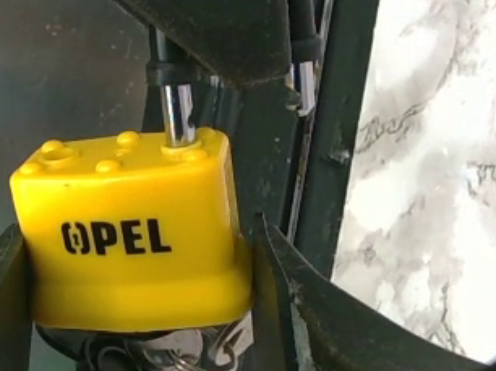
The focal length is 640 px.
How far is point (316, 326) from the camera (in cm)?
8.6
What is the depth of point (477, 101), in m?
0.306
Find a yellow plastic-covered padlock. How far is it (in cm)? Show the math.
Location: (127, 217)
Endpoints: (27, 246), (237, 220)
Span in the image = sqrt((237 - 27)^2 + (246 - 220)^2) = 212 px
True span: about 4.3 cm
Depth = focal length * true span / span in the image = 640 * 4.3 / 212 = 13.0 cm
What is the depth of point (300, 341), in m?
0.084
